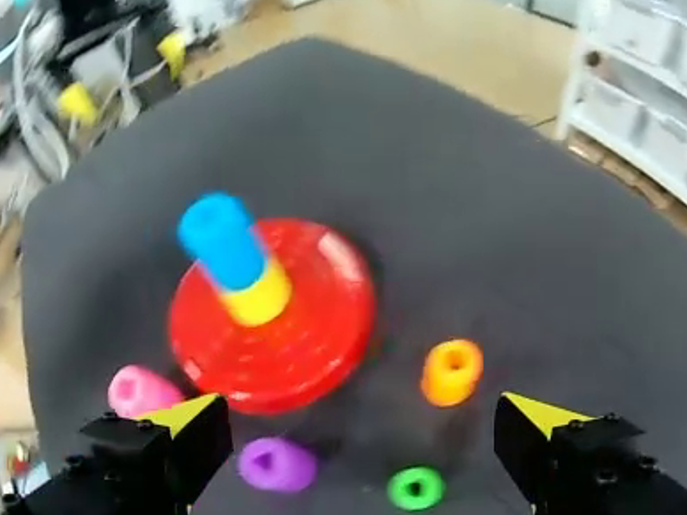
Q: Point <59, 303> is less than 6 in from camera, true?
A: no
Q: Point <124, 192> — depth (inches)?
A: 18.2 in
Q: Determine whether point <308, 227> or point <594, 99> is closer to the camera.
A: point <308, 227>
